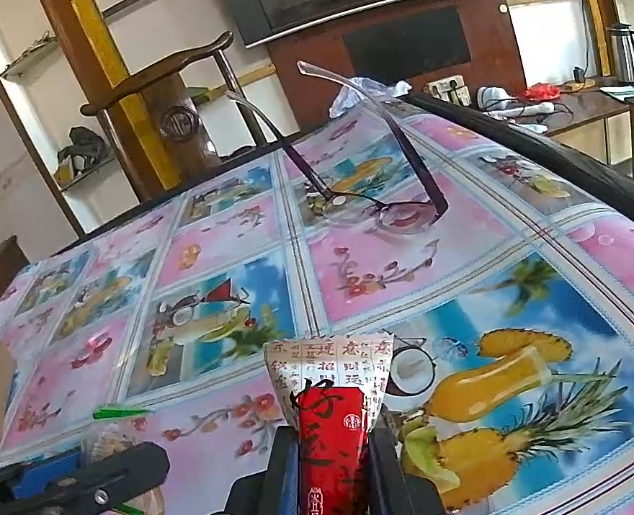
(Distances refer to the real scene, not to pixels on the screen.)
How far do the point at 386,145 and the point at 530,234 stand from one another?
0.247m

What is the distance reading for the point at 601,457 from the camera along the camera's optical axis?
0.419 ft

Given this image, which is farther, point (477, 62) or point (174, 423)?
point (477, 62)

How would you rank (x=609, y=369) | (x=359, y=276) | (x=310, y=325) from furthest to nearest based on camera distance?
(x=359, y=276)
(x=310, y=325)
(x=609, y=369)

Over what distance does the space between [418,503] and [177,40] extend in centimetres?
171.1

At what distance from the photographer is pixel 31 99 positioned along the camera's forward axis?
4.452 feet

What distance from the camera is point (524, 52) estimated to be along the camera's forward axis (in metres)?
1.742

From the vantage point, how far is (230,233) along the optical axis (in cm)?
44.9

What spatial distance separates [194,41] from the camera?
1.471 m

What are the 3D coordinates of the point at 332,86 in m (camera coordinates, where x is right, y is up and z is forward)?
(0.056, 0.668, 1.627)

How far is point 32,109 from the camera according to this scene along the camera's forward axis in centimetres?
134.0

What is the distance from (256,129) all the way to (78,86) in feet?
2.619

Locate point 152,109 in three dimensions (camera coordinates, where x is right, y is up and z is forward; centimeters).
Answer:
(-45.2, 42.2, 112.7)

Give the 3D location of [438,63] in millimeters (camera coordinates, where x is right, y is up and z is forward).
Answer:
(489, 821, 1667)

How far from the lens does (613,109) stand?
146.6cm

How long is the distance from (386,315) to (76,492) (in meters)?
0.184

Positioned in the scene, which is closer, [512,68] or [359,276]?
[359,276]

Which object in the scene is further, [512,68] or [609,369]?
[512,68]

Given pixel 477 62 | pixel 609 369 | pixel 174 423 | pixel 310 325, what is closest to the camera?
pixel 609 369

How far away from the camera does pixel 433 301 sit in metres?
0.242

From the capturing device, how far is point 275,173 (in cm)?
56.3

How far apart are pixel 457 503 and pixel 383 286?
0.497ft

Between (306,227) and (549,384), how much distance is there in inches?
10.26
